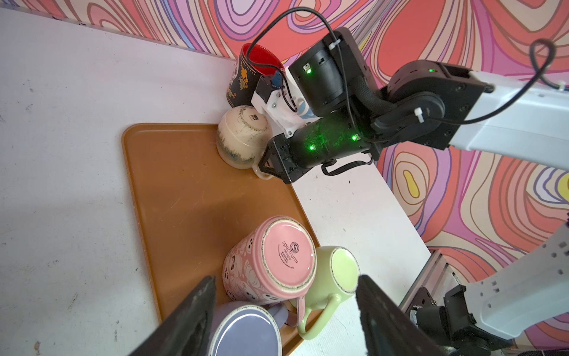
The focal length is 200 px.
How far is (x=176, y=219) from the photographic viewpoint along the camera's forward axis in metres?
0.288

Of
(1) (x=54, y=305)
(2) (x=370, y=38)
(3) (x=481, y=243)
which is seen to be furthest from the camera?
(2) (x=370, y=38)

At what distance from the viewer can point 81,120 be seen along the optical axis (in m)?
0.289

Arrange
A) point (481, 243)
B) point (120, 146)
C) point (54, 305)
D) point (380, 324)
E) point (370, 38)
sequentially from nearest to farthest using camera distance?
point (380, 324), point (54, 305), point (120, 146), point (481, 243), point (370, 38)

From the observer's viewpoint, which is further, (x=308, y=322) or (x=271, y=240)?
(x=308, y=322)

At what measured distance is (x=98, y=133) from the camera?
0.961ft

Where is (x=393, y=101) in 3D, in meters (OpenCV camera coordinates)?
(0.105, -0.068, 0.194)

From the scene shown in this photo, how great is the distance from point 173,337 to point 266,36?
692 millimetres

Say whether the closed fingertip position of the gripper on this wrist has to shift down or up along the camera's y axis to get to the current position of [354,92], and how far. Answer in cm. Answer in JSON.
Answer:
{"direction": "up", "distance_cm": 13.1}

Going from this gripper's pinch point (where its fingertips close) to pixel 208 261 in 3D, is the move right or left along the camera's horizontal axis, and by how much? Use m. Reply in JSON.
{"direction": "left", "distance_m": 0.111}

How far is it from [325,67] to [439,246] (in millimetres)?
717

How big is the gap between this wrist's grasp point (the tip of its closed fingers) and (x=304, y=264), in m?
0.148

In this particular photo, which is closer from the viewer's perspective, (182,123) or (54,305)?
(54,305)

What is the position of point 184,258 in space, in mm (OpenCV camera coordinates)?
(-139, 106, 270)

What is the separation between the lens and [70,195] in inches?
9.59

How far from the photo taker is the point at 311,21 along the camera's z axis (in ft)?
2.058

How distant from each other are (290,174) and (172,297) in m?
0.207

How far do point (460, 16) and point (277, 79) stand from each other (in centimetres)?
59.9

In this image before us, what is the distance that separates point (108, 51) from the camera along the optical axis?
1.212 ft

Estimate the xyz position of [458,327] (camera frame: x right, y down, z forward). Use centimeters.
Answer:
(29.4, 24.4, 34.0)

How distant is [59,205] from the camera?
233 millimetres

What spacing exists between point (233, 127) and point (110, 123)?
18.9 centimetres

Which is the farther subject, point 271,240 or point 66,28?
point 66,28

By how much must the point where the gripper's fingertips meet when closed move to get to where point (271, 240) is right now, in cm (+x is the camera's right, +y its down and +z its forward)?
(-1.6, 1.7, 12.9)

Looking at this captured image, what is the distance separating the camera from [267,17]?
0.556 m

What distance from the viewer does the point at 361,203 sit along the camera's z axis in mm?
551

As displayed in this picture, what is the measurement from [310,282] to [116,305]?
8.50 inches
